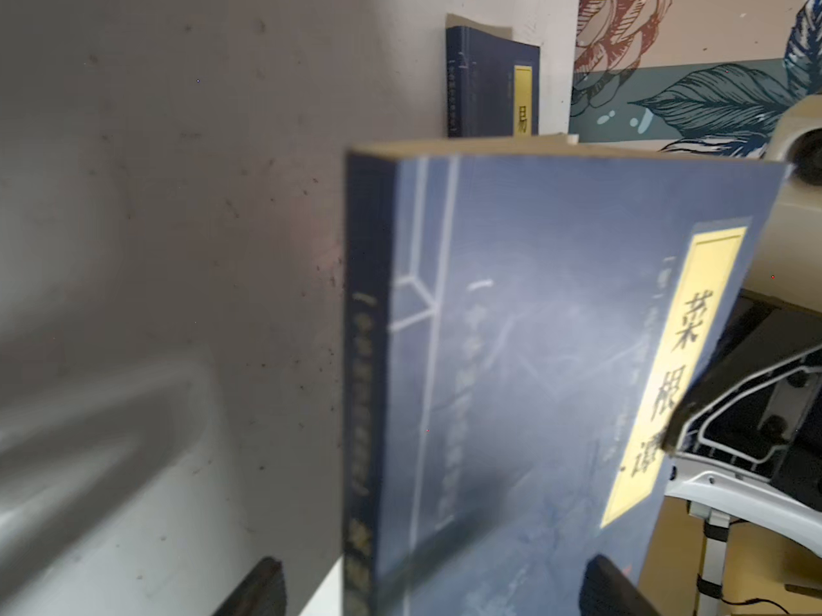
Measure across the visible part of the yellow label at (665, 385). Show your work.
Physical span ≈ 8.4 cm
Endpoints: (619, 516), (720, 230)
Apparent span = √((720 - 619)² + (516 - 230)²) = 303 px
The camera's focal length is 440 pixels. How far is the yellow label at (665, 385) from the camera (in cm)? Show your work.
Depth = focal length · physical span / apparent span = 440 · 8.4 / 303 = 12.2 cm
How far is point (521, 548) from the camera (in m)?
0.103
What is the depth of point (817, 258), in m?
0.175
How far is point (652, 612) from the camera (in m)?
0.076
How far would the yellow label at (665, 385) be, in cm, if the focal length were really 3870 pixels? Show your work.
Depth = focal length · physical span / apparent span = 3870 · 8.4 / 303 = 107.3 cm
